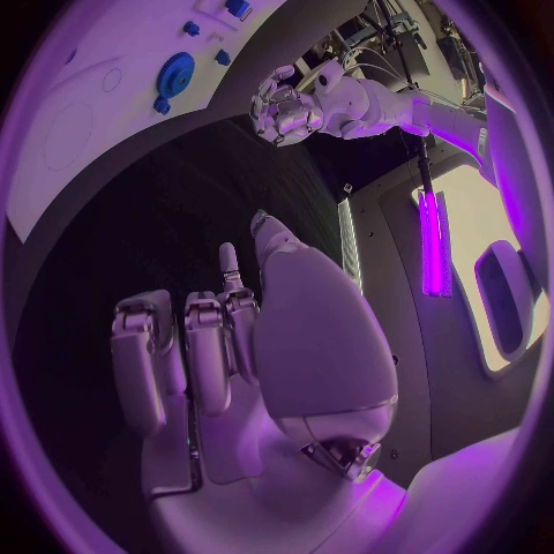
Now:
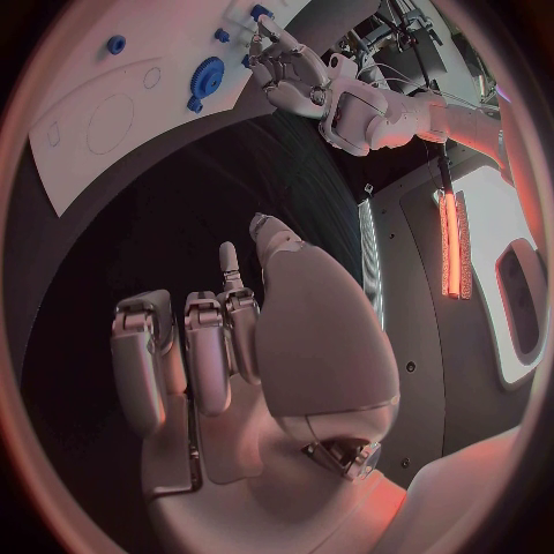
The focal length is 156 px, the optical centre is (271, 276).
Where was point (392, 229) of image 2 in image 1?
[372, 227]
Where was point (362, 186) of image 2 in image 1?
[342, 185]
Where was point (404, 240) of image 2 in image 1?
[384, 239]
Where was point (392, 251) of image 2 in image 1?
[372, 249]
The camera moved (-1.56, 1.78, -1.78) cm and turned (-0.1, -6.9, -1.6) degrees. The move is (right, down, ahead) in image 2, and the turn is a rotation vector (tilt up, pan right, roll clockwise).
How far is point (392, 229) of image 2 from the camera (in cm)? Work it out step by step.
Same point in image 1: (372, 227)
Lens distortion: too large to triangulate
Depth by eye ~ 181.6 cm
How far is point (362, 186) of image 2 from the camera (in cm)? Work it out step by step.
Same point in image 1: (342, 185)
Lens distortion: too large to triangulate
Depth by eye ~ 258.8 cm
